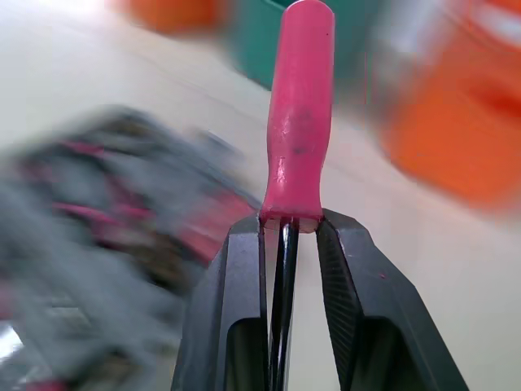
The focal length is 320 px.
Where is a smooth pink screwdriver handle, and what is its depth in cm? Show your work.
Position in the image: (299, 120)
Edge pixels: (269, 112), (330, 117)
Apparent size = √((330 - 269)² + (117 - 112)²) = 61 px
True size ≈ 2.0 cm
Distance = focal length × true size / apparent size = 320 × 2.0 / 61 = 10.5 cm
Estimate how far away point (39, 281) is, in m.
0.186
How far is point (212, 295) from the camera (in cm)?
6.2
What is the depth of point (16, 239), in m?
0.199
